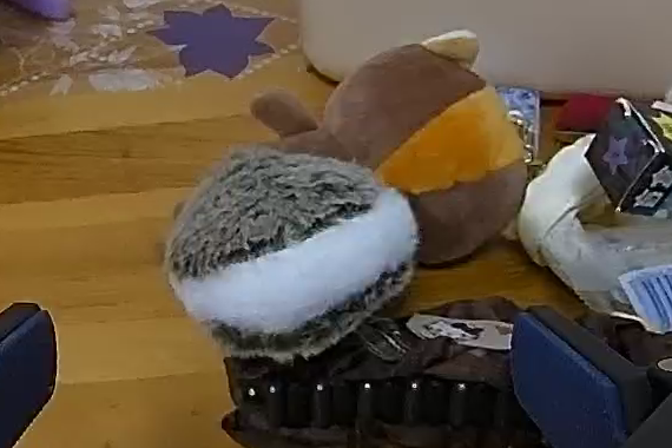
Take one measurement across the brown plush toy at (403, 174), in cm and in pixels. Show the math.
True span ≈ 7.1 cm
Edge pixels: (365, 63), (435, 264)
Span in the image = sqrt((435 - 365)^2 + (264 - 63)^2) = 213 px
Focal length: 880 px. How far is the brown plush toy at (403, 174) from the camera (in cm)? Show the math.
Depth = focal length * true span / span in the image = 880 * 7.1 / 213 = 29.3 cm
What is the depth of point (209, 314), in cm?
19.9
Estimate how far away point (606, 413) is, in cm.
10.2
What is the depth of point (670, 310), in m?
0.237
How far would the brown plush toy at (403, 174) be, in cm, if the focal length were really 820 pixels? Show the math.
Depth = focal length * true span / span in the image = 820 * 7.1 / 213 = 27.3 cm
